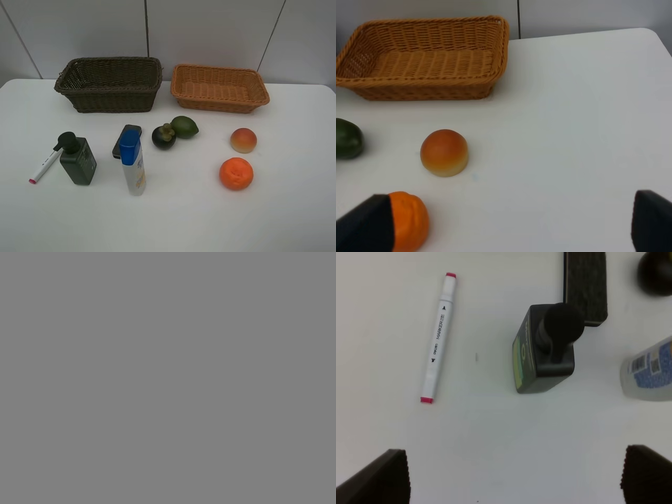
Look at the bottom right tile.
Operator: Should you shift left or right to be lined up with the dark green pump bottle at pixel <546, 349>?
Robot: Should be right.
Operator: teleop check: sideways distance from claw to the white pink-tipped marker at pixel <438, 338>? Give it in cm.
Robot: Roughly 7.8 cm to the left for the white pink-tipped marker at pixel <438, 338>.
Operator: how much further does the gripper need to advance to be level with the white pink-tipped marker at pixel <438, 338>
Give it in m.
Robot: I'd say 0.240 m.
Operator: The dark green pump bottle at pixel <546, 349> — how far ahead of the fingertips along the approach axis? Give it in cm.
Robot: The dark green pump bottle at pixel <546, 349>: 14.2 cm.
